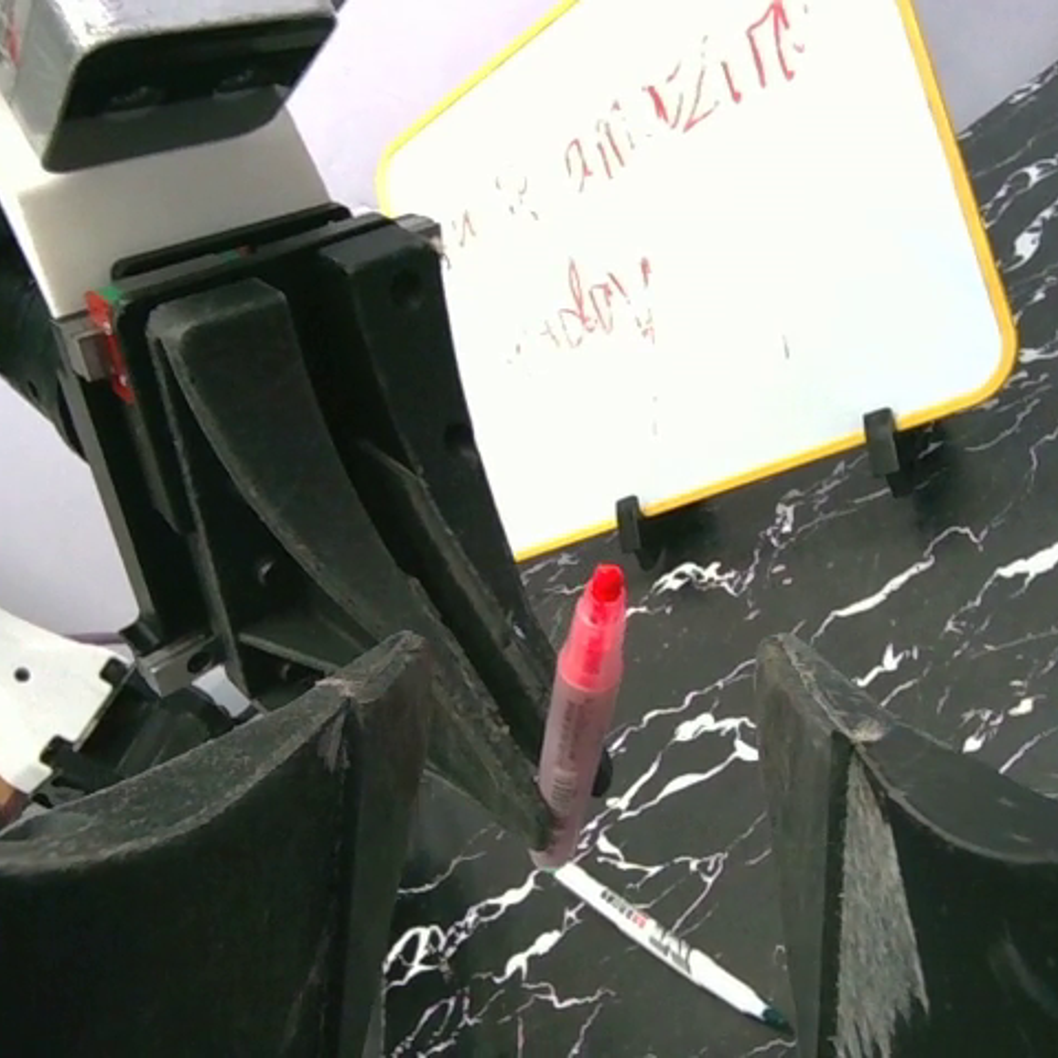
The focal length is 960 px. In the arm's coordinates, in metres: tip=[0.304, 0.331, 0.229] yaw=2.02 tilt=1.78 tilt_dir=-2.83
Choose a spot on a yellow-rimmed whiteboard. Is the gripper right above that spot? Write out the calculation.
Yellow-rimmed whiteboard: pixel (719, 245)
Where the gripper would land: (594, 658)
Gap right in the image ≈ 0.014 m
Gap up in the image ≈ 0.362 m
Image right, in the arm's axes = (cos(yaw), sin(yaw)) = (cos(2.02), sin(2.02)) = (-0.434, 0.901)
Image up, in the arm's axes = (-sin(yaw), cos(yaw)) = (-0.901, -0.434)
Move = gap right · image right + gap up · image up = 0.014 · (-0.434, 0.901) + 0.362 · (-0.901, -0.434) = (-0.332, -0.144) m
Target = tip + move = (0.304, 0.331) + (-0.332, -0.144) = (-0.028, 0.187) m
Length of the move = √((-0.332)² + (-0.144)²) = 0.362 m
Lined up (within 0.02 m)? 0.362 ≥ 0.02, so no
